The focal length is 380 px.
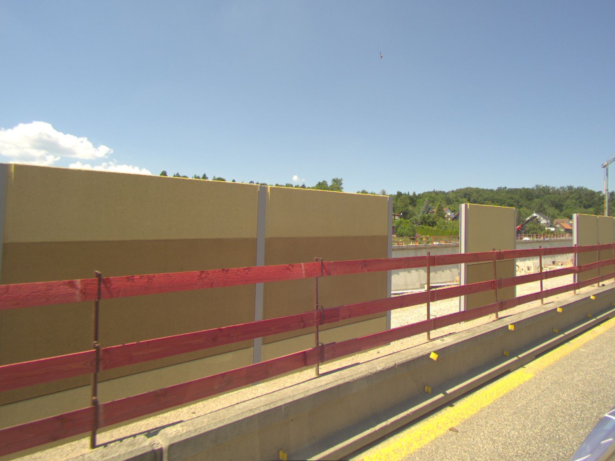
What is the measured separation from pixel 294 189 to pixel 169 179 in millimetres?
3278

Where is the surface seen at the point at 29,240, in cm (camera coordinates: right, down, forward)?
(-462, 16, 640)

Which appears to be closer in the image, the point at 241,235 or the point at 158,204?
the point at 158,204

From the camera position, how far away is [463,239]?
1579 cm

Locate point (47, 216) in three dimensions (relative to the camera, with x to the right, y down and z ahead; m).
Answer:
(-4.43, -0.23, 6.55)

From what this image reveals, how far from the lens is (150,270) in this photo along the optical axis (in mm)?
7603

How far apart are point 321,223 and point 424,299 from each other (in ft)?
86.7

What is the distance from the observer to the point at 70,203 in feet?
22.1

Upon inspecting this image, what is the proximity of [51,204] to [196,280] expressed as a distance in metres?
2.98

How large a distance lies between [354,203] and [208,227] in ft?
15.4

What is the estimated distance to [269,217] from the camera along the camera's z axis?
943cm

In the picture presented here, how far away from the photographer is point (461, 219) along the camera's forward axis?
15681 millimetres

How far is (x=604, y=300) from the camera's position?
6.55 m

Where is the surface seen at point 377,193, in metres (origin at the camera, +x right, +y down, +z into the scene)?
(2.21, -1.13, 12.01)

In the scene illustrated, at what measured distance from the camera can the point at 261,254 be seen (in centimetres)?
928

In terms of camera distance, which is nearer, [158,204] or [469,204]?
[158,204]

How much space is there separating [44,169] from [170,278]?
2.88 metres

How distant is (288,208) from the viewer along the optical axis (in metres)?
9.81

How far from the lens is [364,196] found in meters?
11.7

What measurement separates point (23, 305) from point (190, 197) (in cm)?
339

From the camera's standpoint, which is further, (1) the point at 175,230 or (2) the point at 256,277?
(2) the point at 256,277

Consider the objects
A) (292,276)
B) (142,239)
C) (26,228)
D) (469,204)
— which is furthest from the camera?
(469,204)

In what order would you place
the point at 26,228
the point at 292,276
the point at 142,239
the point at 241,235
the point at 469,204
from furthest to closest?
the point at 469,204 → the point at 292,276 → the point at 241,235 → the point at 142,239 → the point at 26,228
